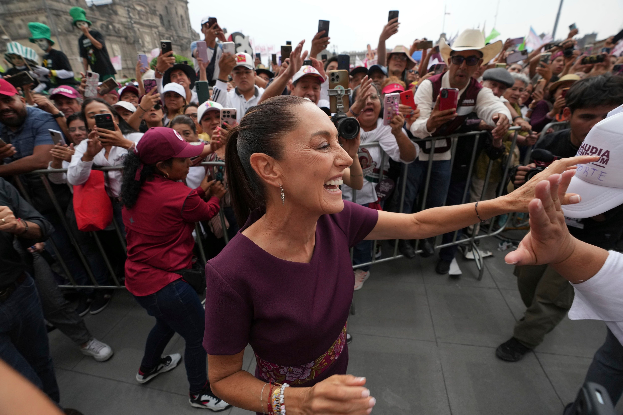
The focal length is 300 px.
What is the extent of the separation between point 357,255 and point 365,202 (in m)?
0.78

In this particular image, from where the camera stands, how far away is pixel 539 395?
2396 millimetres

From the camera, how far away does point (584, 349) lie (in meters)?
2.77

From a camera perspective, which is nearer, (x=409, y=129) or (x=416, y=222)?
(x=416, y=222)

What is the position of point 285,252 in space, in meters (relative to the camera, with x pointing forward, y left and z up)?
(1.28, 0.11, -0.20)

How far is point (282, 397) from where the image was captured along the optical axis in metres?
1.06

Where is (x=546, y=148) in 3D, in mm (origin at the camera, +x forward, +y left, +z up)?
(2600, -2071, 523)

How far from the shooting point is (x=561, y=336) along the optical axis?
9.55 ft

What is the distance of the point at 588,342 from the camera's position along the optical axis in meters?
2.84

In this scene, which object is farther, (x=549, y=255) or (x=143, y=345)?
(x=143, y=345)

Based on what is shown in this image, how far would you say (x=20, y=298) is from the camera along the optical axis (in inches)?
80.5

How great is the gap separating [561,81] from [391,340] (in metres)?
4.77

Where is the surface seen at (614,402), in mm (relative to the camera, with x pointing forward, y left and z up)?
(2059, -2113, -1358)

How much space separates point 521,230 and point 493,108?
8.70 ft

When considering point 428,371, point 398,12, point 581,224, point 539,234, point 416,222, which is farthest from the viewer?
point 398,12

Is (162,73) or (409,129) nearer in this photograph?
(409,129)

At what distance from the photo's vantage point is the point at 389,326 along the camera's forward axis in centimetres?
314

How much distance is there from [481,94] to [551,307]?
7.58ft

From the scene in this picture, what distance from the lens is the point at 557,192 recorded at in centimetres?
108

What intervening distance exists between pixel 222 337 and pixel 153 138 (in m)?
1.52

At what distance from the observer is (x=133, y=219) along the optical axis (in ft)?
6.97

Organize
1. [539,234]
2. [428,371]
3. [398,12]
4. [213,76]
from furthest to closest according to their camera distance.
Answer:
[213,76], [398,12], [428,371], [539,234]

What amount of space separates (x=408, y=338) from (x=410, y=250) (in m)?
1.13
